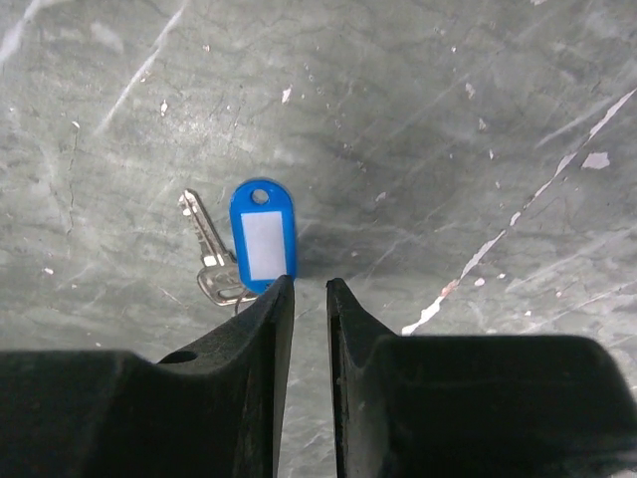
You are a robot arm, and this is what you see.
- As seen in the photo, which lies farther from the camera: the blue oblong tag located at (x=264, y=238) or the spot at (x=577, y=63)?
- The blue oblong tag located at (x=264, y=238).
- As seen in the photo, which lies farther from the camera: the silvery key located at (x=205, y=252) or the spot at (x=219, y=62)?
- The silvery key located at (x=205, y=252).
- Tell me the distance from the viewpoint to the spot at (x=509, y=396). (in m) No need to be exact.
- 0.03 m.
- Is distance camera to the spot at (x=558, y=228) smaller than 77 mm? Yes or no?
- No.
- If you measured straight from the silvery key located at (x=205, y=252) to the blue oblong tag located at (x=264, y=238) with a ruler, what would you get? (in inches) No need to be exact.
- 1 in.
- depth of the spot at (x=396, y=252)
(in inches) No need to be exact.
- 6 in.
